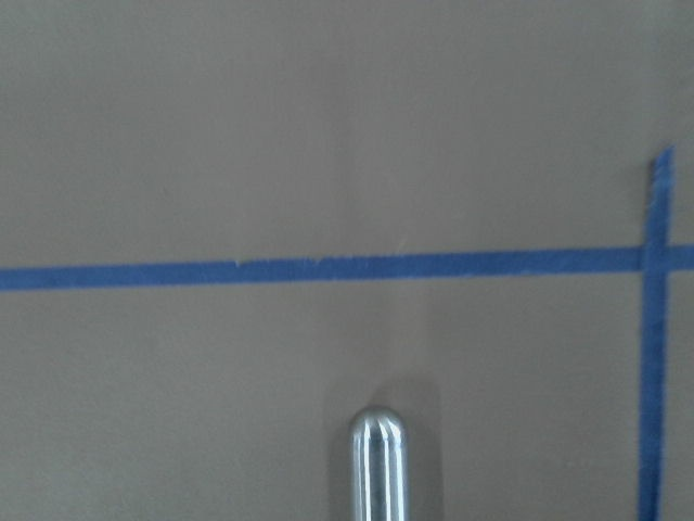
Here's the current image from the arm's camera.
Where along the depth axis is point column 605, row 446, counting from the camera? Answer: Roughly 0.223 meters.
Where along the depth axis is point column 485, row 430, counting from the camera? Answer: Roughly 0.227 meters.
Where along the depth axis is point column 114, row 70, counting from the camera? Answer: Roughly 0.249 meters.
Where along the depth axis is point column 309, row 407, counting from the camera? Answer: Roughly 0.234 meters.
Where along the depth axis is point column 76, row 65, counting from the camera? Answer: Roughly 0.251 meters.
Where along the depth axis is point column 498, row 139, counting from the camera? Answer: Roughly 0.227 meters.
